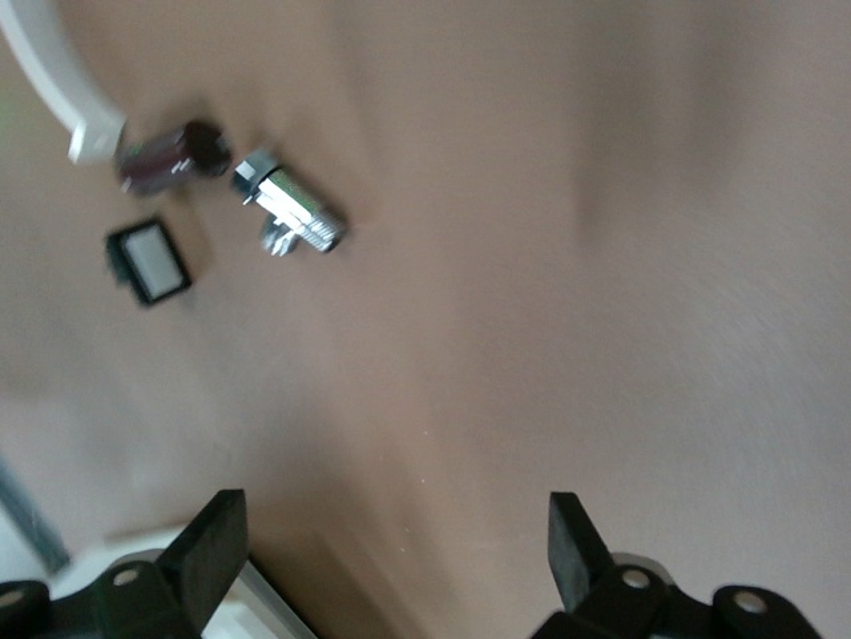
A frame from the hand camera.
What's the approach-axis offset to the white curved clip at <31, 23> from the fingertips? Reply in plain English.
The forward distance from the fingertips along the gripper's pointing direction to the white curved clip at <31, 23> is 11.9 cm.

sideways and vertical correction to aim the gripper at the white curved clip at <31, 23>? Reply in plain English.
Pointing the fingers straight at the white curved clip at <31, 23> calls for a shift of 19.5 cm left and 20.8 cm up.

